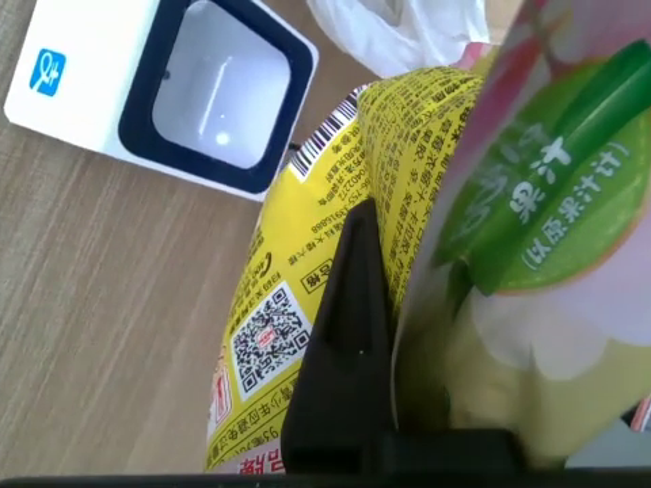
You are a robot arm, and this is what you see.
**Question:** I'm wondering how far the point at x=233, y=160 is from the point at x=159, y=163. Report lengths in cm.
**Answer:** It comes to 6cm.

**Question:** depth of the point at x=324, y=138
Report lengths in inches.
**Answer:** Roughly 5in from the viewpoint.

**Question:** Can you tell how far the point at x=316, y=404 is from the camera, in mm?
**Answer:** That's 72mm.

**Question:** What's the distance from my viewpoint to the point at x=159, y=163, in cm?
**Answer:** Estimated at 21cm.

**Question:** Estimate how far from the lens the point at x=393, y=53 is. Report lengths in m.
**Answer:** Close to 0.32m.

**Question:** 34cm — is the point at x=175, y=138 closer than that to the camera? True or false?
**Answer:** True

